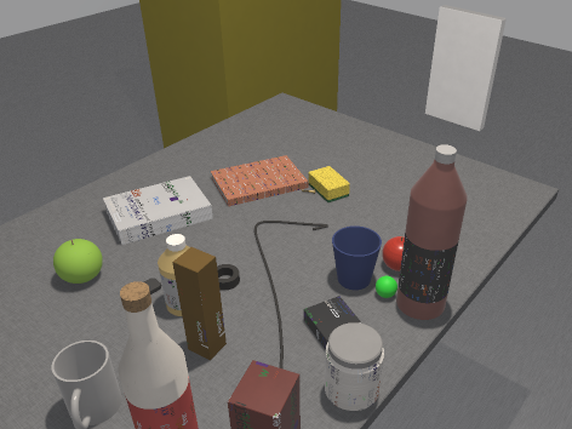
lens-to-mug at [91, 390] distance - 79 cm
the bottle at [158, 389] range from camera - 66 cm
the book at [258, 179] depth value - 133 cm
sensor-to-surface at [156, 164] distance - 143 cm
distance from camera to the surface at [182, 247] - 95 cm
the surface at [188, 343] distance from viewpoint - 93 cm
